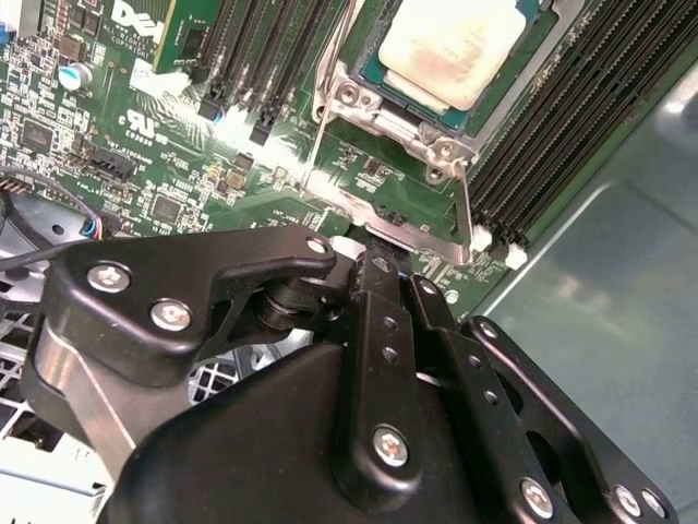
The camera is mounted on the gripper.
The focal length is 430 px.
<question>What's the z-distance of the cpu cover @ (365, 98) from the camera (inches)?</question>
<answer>Its depth is about 6.7 in.</answer>
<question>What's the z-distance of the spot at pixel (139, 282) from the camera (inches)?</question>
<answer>Its depth is about 2.8 in.</answer>
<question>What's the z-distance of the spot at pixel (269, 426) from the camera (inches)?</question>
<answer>Its depth is about 2.5 in.</answer>
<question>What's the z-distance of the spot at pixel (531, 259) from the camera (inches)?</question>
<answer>Its depth is about 8.2 in.</answer>
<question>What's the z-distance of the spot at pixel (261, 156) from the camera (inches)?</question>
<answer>Its depth is about 7.4 in.</answer>
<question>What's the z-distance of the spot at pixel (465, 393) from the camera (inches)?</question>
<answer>Its depth is about 3.3 in.</answer>
